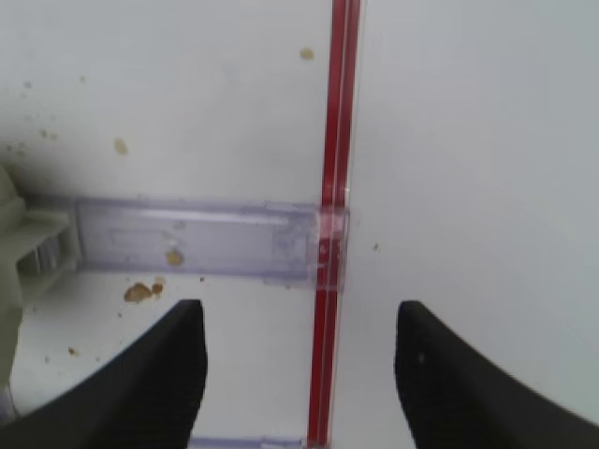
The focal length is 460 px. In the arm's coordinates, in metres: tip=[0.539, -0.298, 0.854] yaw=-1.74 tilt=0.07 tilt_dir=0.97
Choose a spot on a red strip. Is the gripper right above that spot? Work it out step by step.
Red strip: pixel (332, 225)
Where the gripper would land: (312, 218)
Error right in the picture ≈ 0.010 m
Error up in the picture ≈ -0.003 m
Picture right, in the arm's axes = (cos(yaw), sin(yaw)) = (cos(-1.74), sin(-1.74)) = (-0.168, -0.986)
Picture up, in the arm's axes = (-sin(yaw), cos(yaw)) = (0.986, -0.168)
Move = error right × picture right + error up × picture up = 0.010 × (-0.168, -0.986) + (-0.003) × (0.986, -0.168) = (-0.005, -0.009) m
Target = tip + move = (0.539, -0.298) + (-0.005, -0.009) = (0.534, -0.307) m
Length of the move = √((-0.005)² + (-0.009)²) = 0.010 m
Lined up (within 0.02 m)? 0.010 < 0.02, so yes
